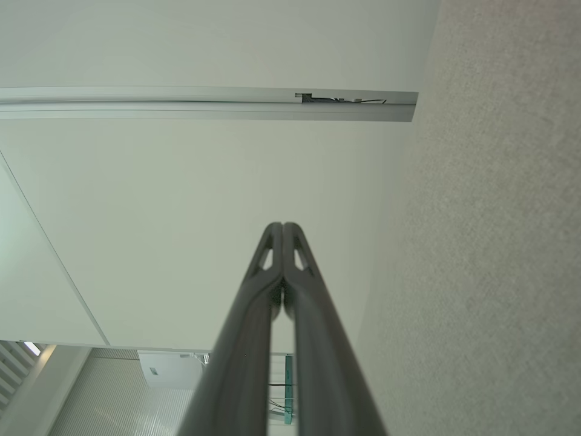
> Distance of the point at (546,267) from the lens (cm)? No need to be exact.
Looks like 16 centimetres.
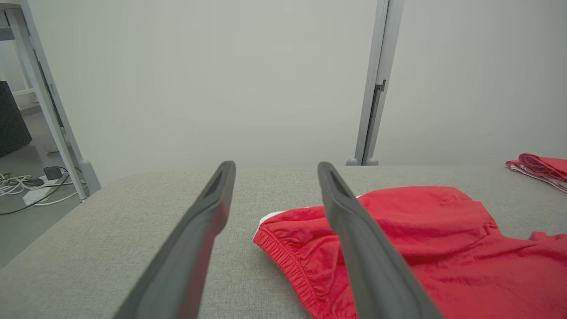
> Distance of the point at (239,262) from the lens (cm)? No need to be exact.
Looks like 24 centimetres.
